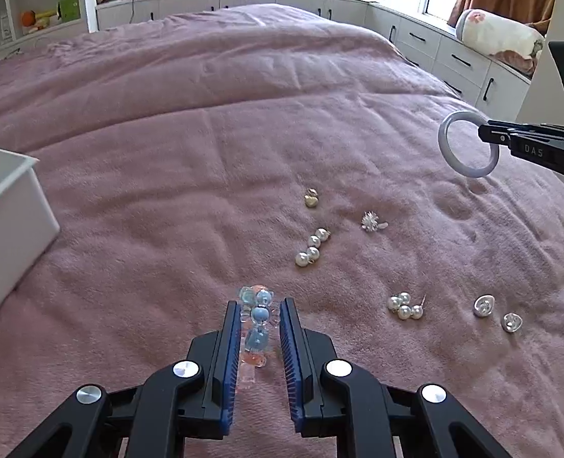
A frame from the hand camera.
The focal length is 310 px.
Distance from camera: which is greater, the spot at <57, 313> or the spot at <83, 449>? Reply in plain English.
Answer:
Of the spot at <57, 313> and the spot at <83, 449>, the one farther from the camera is the spot at <57, 313>.
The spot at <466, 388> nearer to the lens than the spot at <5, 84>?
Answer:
yes
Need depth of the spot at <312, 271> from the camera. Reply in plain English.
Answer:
From where the picture was taken, the spot at <312, 271> is about 264 mm away.
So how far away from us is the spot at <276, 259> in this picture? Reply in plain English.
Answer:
The spot at <276, 259> is at a depth of 269 mm.
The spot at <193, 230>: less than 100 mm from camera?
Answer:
no
